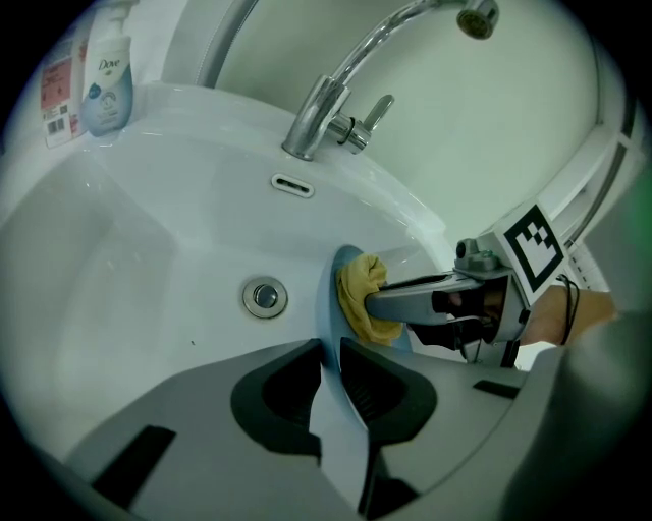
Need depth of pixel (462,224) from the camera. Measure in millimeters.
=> 655 mm
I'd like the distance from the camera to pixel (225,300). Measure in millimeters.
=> 175 mm
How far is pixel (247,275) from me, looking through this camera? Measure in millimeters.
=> 205 mm
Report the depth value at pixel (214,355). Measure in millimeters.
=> 137 mm
